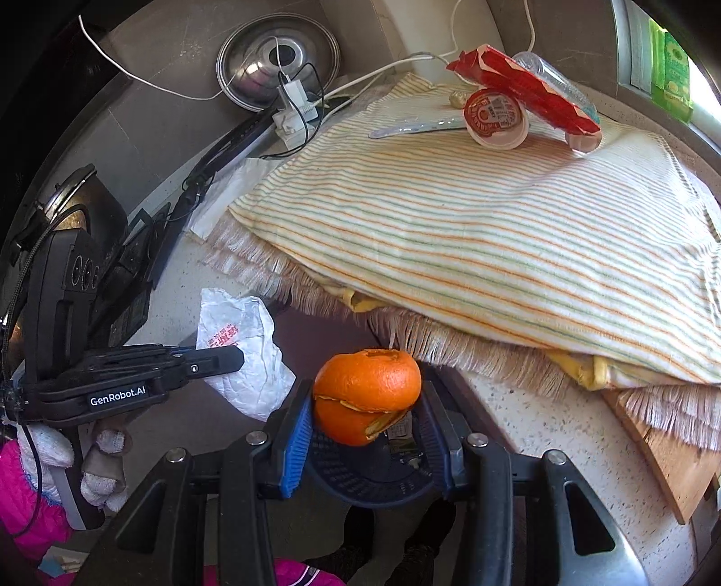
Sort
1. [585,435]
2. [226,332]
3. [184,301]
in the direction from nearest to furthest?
[585,435] → [226,332] → [184,301]

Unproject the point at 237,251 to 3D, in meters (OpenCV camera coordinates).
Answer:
(-0.139, -0.068, 0.279)

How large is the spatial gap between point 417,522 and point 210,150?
1229mm

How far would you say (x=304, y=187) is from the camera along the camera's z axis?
0.965 ft

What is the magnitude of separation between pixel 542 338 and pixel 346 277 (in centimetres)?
14.4

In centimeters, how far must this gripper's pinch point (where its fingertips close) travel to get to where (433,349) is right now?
6.0

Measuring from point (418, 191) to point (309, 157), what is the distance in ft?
0.653

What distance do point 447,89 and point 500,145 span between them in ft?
0.850

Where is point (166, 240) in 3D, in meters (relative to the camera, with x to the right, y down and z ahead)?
(-0.307, -0.114, 0.342)

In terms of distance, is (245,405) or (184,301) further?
(184,301)

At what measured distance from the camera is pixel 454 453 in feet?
0.219

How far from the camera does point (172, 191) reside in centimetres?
55.6

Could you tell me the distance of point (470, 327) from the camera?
0.522 ft

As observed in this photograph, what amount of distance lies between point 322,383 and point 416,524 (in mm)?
895

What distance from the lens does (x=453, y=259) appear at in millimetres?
174

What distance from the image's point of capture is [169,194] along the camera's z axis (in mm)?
555

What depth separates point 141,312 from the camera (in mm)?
296

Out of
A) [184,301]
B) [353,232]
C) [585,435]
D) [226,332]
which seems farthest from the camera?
[184,301]

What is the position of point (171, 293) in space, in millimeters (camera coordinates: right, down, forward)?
(-253, -26, 301)

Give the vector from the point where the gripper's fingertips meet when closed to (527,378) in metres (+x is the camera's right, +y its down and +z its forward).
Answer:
(0.097, 0.002, 0.011)

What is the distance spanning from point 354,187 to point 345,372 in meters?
0.216

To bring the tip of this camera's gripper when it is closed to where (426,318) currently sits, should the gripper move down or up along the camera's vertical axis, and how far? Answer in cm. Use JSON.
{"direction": "up", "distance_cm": 3.3}

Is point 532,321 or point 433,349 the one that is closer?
point 532,321

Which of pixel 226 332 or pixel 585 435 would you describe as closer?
pixel 585 435

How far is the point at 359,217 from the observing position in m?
0.233

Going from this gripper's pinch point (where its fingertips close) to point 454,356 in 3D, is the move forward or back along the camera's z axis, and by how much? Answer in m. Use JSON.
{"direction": "forward", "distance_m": 0.034}

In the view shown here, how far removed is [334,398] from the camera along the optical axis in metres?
0.101
